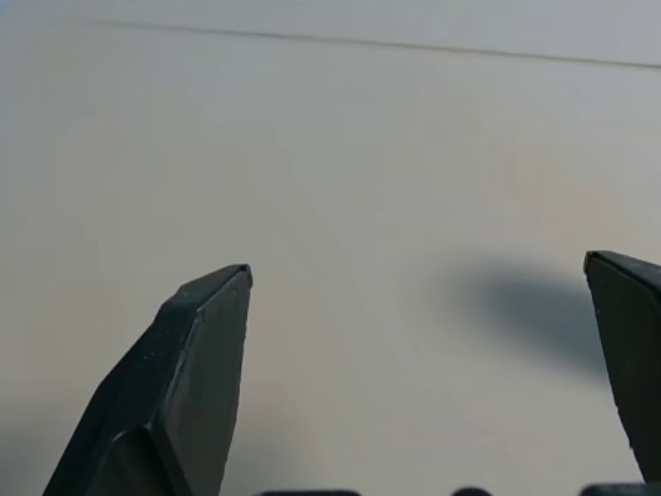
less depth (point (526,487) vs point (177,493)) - point (177,493)
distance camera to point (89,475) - 0.08 meters
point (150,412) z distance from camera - 0.08 meters
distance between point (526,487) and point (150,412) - 0.14 meters
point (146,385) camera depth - 0.09 meters
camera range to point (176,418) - 0.09 meters
